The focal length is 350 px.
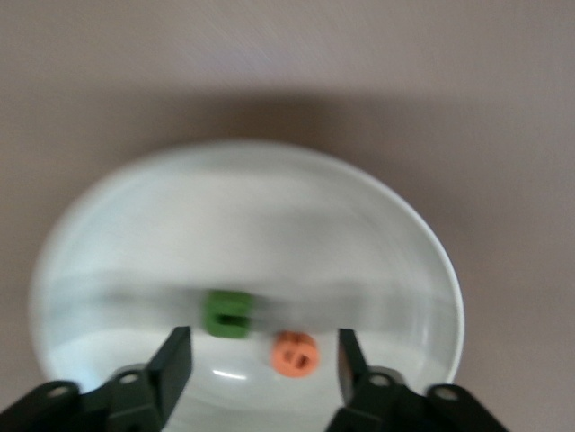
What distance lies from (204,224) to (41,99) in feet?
0.286

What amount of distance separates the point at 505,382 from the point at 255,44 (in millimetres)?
228

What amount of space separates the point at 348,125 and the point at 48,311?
0.158 metres

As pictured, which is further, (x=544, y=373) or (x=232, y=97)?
(x=544, y=373)

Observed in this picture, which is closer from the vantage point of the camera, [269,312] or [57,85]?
[57,85]

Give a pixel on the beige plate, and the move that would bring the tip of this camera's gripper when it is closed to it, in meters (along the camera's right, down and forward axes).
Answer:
(118,226), offset (-0.065, -0.056, -0.011)

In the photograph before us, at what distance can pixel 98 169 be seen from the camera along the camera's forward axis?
15.9 centimetres

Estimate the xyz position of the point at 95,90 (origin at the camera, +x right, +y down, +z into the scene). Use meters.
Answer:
(-0.083, -0.054, 0.147)

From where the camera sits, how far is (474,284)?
0.592 ft

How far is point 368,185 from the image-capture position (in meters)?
0.139

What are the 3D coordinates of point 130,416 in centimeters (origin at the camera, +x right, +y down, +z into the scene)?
(-4.2, 5.2, 9.0)

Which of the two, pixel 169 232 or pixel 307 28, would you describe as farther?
pixel 169 232

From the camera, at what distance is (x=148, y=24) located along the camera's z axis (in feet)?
0.454

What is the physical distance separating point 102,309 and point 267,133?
0.118 m

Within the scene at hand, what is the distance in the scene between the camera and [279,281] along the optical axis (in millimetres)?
173

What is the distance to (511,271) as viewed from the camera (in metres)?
0.178

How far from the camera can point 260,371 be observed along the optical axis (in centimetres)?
19.2

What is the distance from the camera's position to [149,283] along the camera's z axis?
171 millimetres
